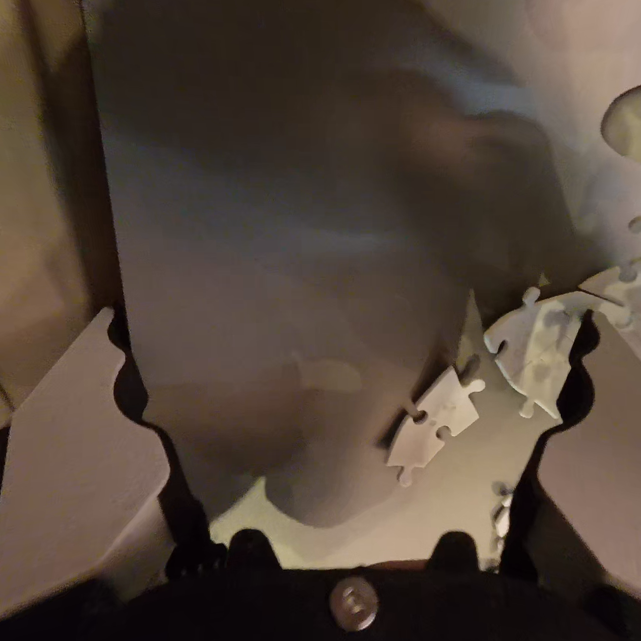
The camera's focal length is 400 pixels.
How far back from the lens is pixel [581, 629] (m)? 0.044
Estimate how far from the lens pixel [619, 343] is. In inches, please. 3.8
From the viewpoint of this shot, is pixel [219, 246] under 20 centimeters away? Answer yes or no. yes
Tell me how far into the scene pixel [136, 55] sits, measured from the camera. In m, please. 0.092
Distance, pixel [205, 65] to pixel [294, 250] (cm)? 4.6
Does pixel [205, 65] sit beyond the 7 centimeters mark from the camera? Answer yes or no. yes
